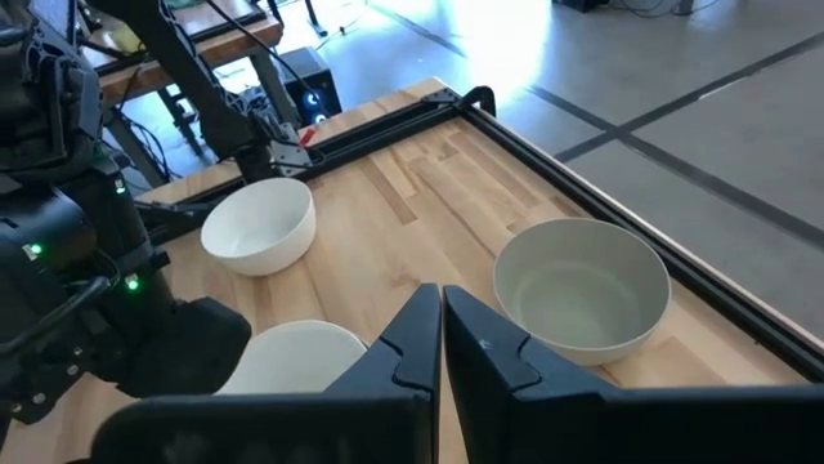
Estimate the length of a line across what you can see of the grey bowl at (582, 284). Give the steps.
True span ≈ 15.6 cm
Edges: (514, 236), (652, 331)
Span in the image = √((652 - 514)² + (331 - 236)²) = 168 px
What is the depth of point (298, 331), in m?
0.394
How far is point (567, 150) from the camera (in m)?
2.027
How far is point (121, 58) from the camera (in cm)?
145.7
